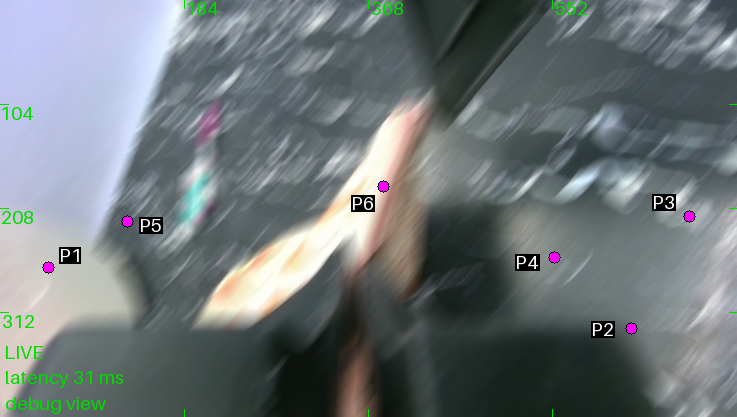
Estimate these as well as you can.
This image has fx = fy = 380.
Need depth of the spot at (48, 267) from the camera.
I'd estimate 397 millimetres.
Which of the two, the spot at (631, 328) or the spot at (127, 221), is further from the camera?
The spot at (127, 221) is the farther one.
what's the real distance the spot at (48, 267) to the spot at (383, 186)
They're about 432 millimetres apart.
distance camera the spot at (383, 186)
146 millimetres or so.
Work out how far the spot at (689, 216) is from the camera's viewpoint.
Looks like 226 millimetres.
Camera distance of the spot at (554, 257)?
Depth: 257 millimetres.
